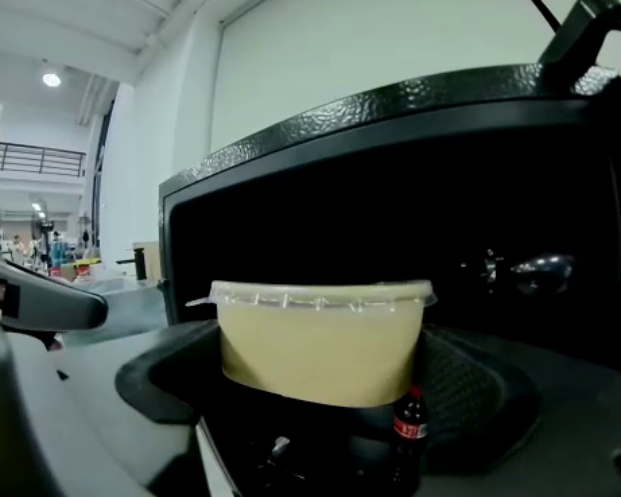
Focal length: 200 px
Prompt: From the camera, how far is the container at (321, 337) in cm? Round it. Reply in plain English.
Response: Along the camera's viewing axis, the container at (321, 337) is 8 cm out.

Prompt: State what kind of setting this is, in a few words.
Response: A large, white-walled indoor workspace

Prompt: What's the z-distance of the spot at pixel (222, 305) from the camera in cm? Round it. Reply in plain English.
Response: By my estimate, the spot at pixel (222, 305) is 10 cm from the camera.

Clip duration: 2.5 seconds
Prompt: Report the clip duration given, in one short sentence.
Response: The clip duration is 2.5 seconds.

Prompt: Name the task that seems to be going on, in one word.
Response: Gripping

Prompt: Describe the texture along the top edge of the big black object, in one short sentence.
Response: It has a bumpy, pebbled texture with a glossy sheen.

